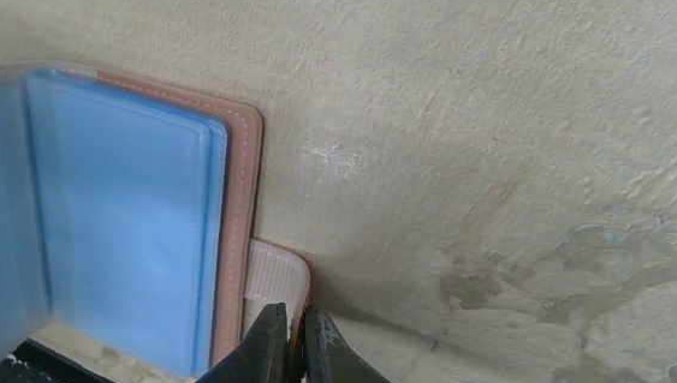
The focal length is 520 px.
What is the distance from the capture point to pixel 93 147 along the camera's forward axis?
160mm

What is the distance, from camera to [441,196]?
0.14 metres

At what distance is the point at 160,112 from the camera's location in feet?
0.49

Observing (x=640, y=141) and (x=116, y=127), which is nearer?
(x=640, y=141)

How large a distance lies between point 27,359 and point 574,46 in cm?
24.7

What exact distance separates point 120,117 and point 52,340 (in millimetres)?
122

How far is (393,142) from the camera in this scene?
137 millimetres

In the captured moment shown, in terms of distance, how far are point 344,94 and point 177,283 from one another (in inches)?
3.31

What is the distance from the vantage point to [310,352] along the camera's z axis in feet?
0.34

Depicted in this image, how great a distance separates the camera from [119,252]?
0.17 m

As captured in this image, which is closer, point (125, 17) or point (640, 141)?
point (640, 141)

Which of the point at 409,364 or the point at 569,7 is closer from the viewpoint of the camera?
the point at 569,7

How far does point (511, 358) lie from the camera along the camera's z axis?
14.5 cm

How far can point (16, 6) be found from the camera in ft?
0.54

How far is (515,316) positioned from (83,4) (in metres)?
0.15

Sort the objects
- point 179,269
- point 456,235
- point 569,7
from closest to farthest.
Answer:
point 569,7 < point 456,235 < point 179,269

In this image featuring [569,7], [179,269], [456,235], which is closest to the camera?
[569,7]

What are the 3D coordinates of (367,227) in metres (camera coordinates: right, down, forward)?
(0.008, 0.010, 0.148)

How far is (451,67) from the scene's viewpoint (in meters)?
0.13

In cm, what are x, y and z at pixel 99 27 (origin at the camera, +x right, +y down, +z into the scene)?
(-7.2, -5.0, 15.7)

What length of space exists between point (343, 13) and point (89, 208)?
104 mm

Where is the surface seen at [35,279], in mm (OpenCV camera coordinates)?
(-110, 32, 180)

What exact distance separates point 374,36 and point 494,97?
0.03 meters
